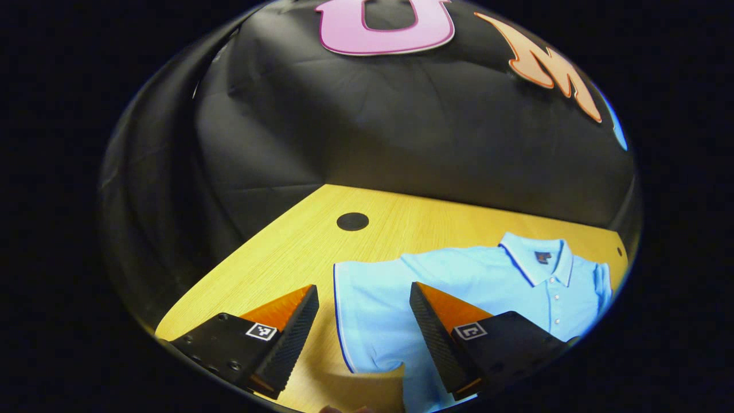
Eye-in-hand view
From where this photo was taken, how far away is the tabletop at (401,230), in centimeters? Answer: Estimated at 27.2 centimeters.
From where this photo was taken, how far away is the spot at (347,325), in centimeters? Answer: Estimated at 13.2 centimeters.
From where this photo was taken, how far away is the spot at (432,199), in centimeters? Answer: Estimated at 34.4 centimeters.
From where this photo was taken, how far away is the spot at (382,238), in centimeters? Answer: Estimated at 25.6 centimeters.
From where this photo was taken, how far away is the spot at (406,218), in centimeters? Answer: Estimated at 29.9 centimeters.
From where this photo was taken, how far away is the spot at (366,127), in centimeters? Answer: Estimated at 29.5 centimeters.
